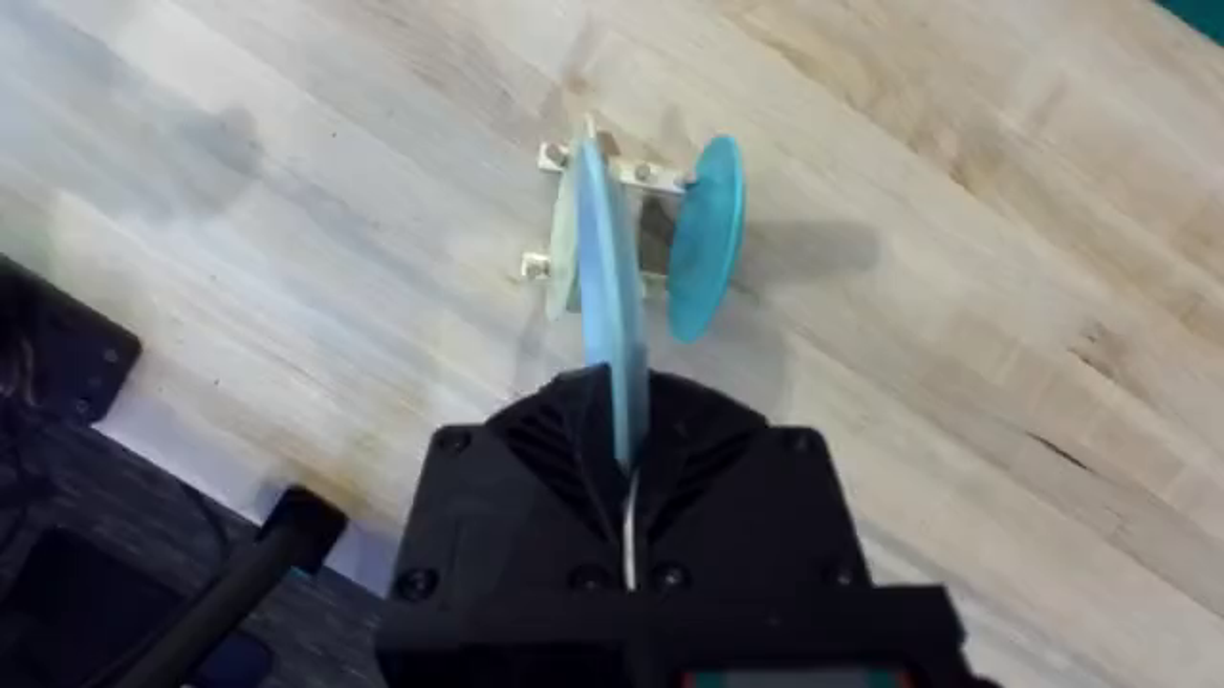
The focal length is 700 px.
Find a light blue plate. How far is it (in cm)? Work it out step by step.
Pixel: (708, 239)
Edge pixels: (685, 341), (729, 137)
Size in the image = √((729 − 685)² + (341 − 137)²) = 209 px
True size ≈ 10.9 cm
Depth = focal length × true size / size in the image = 700 × 10.9 / 209 = 36.5 cm
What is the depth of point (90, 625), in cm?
139.3
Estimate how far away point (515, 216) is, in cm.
45.1
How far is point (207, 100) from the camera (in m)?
0.44
